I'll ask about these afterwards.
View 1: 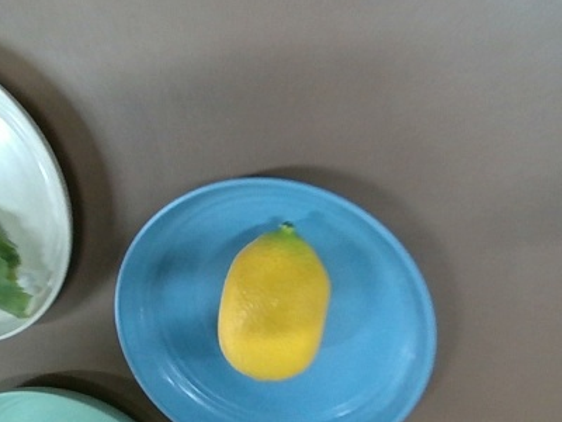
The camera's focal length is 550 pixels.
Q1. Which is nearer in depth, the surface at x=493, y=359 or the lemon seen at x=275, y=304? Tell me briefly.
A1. The lemon seen at x=275, y=304, by the look of it.

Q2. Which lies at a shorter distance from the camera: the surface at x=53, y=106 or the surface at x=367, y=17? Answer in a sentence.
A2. Pretty sure it's the surface at x=367, y=17.

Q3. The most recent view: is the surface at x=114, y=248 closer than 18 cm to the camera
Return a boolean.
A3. false

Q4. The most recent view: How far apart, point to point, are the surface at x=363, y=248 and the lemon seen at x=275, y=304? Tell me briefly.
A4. Close to 7 cm.

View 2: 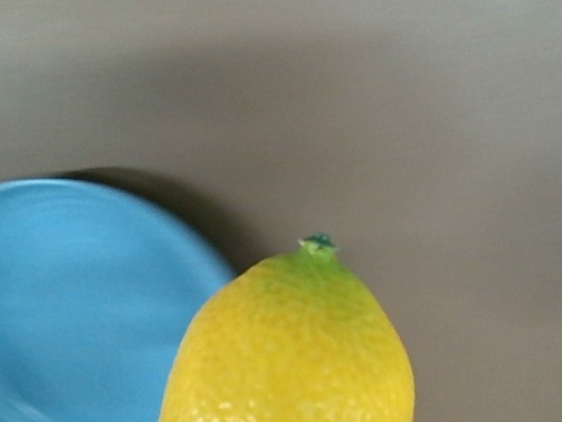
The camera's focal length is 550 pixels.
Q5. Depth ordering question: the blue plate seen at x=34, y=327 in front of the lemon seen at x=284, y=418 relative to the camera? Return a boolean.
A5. false

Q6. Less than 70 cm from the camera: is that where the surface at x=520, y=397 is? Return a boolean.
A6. true

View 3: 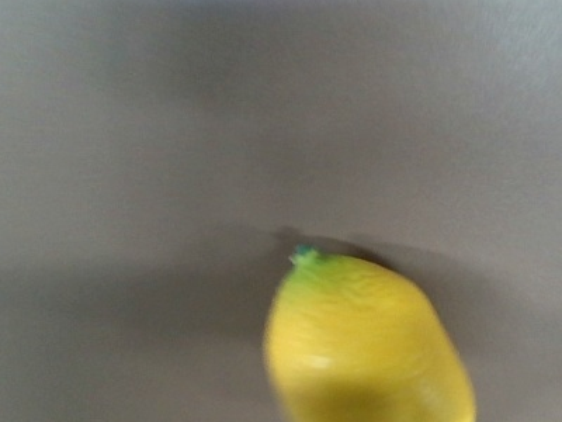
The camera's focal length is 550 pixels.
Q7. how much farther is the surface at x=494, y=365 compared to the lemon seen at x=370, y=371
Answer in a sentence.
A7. The surface at x=494, y=365 is 5 cm farther back.

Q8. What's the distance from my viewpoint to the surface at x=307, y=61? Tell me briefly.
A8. Around 19 cm.

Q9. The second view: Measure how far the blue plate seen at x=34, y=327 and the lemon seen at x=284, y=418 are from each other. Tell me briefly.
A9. Roughly 27 cm.

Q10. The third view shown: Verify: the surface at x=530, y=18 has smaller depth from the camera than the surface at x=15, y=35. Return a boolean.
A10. true

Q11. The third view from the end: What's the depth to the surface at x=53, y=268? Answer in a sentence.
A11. The depth is 37 cm.

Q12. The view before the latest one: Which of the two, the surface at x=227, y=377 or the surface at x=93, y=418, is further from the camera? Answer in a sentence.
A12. The surface at x=93, y=418 is further.

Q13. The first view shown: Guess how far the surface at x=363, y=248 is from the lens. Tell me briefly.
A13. Somewhere near 32 cm.

